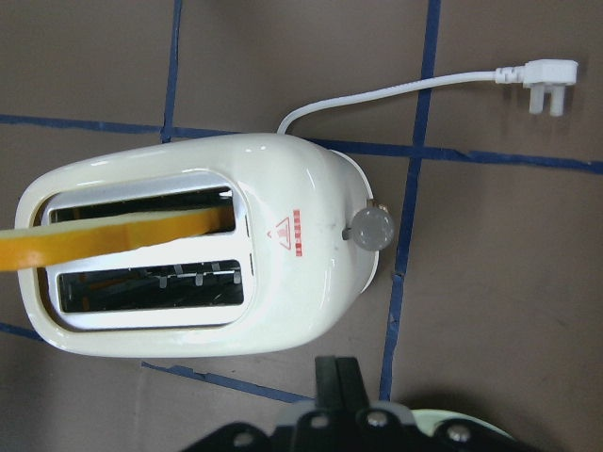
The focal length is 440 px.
Camera distance of the surface at [551, 93], in metres? Just the number. 0.33
Depth estimate for the surface at [305, 436], please. Use metres. Just the number. 0.11
which of the surface at [117, 48] and the surface at [498, 192] does the camera see from farther away surface at [117, 48]
